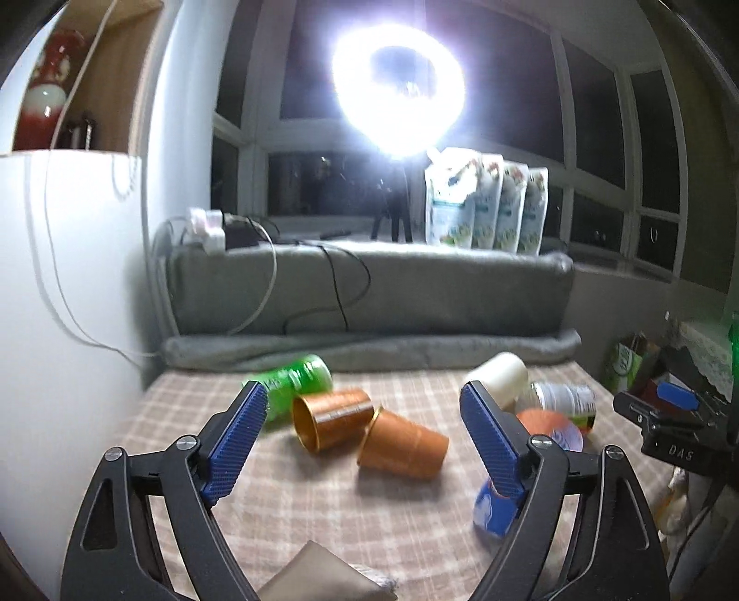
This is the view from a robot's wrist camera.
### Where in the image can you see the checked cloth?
column 277, row 499

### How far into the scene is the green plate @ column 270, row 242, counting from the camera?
Green plate not found

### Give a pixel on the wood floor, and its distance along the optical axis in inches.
No wood floor in this image

